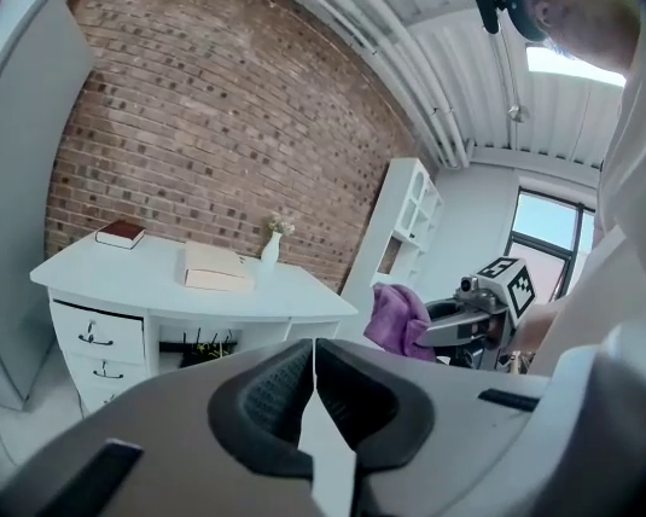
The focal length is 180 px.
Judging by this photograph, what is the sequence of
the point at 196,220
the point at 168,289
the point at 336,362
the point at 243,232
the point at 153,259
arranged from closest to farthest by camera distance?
the point at 336,362
the point at 168,289
the point at 153,259
the point at 196,220
the point at 243,232

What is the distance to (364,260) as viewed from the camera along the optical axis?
1.659 metres

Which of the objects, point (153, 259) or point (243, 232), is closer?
point (153, 259)

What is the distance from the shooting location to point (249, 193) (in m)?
1.007

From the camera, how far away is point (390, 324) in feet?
0.646

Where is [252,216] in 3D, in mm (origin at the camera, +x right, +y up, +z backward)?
(-434, 259, -1072)

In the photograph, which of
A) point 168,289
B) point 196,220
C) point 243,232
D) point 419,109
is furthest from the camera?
point 419,109

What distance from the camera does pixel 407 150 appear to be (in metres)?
1.806

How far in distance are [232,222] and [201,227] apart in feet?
0.603

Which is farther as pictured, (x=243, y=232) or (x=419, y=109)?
(x=419, y=109)

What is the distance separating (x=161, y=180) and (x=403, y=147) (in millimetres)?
2187

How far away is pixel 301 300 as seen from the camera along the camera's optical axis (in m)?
0.815

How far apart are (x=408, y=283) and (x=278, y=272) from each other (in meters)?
1.755

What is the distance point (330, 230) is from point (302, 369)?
56.52 inches

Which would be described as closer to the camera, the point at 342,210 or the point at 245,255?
the point at 245,255

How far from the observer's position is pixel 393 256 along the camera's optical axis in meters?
2.135

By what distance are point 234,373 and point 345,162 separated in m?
1.551

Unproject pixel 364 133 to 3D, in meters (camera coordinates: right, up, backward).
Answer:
(0.362, 1.074, -1.372)

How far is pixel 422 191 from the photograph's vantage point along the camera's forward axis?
62.94 inches

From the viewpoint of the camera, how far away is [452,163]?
2070 millimetres

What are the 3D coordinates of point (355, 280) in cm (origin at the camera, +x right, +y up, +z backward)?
(30.5, -21.0, -169.5)

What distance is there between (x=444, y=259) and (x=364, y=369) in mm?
2659

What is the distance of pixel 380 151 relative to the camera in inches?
61.40
